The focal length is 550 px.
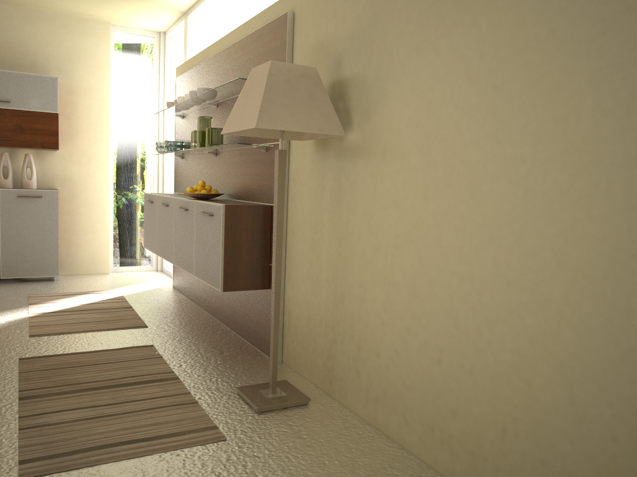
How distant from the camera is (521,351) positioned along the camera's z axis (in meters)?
1.92

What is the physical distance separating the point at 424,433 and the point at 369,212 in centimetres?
105

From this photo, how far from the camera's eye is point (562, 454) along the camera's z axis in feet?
5.85

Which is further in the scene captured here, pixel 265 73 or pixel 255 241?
pixel 255 241

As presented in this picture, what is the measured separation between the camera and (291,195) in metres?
3.52

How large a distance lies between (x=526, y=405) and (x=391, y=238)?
0.97 meters

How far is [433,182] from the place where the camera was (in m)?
2.32

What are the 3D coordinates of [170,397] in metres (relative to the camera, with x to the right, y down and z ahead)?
(-0.80, 0.86, 3.00)

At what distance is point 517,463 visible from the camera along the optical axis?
1.94 m

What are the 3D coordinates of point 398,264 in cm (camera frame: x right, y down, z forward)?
(37, 12, 254)

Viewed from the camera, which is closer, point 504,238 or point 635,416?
point 635,416

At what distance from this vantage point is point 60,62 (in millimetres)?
6262

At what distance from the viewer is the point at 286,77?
8.92ft

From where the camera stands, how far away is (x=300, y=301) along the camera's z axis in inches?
134

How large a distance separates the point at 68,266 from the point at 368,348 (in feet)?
16.2

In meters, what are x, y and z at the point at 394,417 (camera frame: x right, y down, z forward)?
(0.35, 0.84, 2.58)

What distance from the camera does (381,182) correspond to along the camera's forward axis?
2.65m

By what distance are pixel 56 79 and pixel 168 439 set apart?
4845mm

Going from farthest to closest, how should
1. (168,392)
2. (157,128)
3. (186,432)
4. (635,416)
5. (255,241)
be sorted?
1. (157,128)
2. (255,241)
3. (168,392)
4. (186,432)
5. (635,416)

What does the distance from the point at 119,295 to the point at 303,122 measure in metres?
3.58

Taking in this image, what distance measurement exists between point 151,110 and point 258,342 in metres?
4.15

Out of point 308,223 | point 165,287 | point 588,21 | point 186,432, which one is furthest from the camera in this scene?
point 165,287
